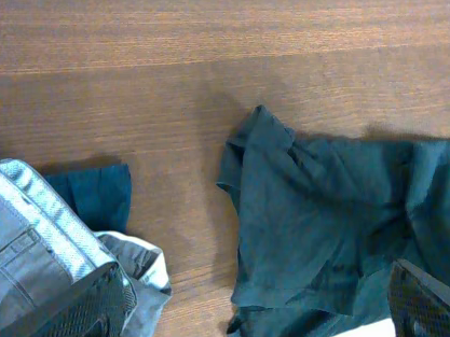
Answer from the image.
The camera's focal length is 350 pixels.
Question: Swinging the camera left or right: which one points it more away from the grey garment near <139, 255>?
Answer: right

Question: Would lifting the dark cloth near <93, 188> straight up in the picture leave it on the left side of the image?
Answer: yes

